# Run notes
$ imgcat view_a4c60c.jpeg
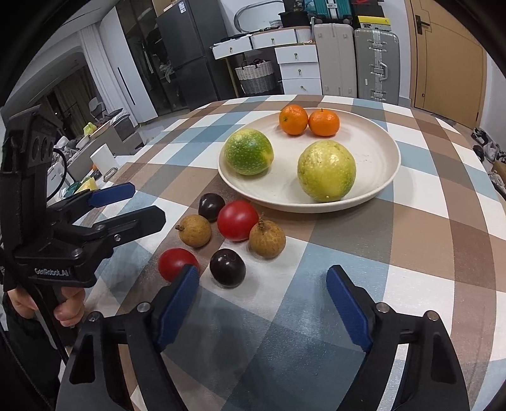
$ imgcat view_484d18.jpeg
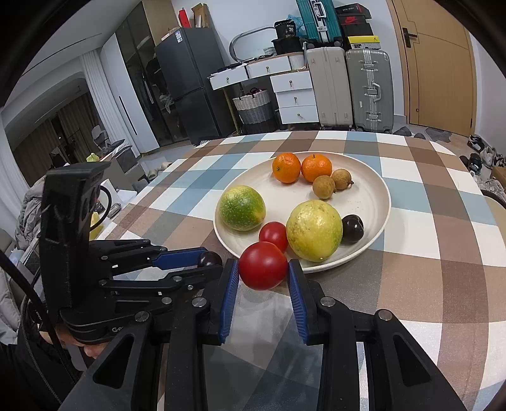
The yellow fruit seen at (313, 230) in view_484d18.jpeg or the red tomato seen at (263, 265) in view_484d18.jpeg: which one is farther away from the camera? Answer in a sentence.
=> It would be the yellow fruit.
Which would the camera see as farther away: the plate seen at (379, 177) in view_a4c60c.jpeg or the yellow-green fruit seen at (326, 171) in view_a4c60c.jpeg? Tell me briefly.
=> Looks like the plate.
